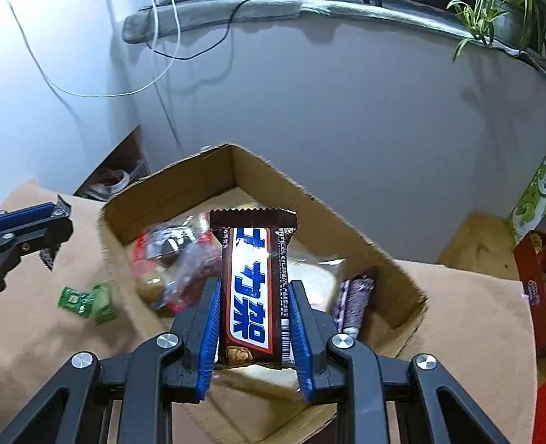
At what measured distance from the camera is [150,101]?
0.66 m

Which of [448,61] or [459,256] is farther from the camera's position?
[459,256]

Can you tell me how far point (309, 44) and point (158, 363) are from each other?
0.57m

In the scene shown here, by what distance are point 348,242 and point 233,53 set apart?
19.50 inches

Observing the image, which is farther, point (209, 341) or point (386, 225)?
point (386, 225)

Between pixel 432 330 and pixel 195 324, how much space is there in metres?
0.23

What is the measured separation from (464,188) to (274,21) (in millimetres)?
593

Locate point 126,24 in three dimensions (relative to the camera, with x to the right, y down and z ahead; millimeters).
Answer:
(-336, -467, 480)

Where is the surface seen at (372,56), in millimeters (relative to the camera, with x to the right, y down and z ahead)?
(199, -316, 455)

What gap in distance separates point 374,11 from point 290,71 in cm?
22.0

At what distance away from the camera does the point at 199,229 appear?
0.27 metres

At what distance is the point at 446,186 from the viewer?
2.023 ft

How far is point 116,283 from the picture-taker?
18.5 centimetres

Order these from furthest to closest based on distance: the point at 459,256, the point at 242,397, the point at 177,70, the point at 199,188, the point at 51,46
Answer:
the point at 459,256 → the point at 177,70 → the point at 51,46 → the point at 199,188 → the point at 242,397

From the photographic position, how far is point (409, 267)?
0.27 meters

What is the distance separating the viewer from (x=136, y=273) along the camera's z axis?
0.23m

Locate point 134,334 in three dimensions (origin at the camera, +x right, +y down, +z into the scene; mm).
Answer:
(-124, 104, 222)

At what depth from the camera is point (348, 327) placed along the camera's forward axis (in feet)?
0.62

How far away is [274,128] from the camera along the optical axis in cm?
63.8

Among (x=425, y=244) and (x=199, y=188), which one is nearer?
(x=199, y=188)

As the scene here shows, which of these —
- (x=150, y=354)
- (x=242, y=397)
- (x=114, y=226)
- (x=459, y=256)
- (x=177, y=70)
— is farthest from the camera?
(x=459, y=256)

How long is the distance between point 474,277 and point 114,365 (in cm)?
32.9

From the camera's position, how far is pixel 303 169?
0.70 m
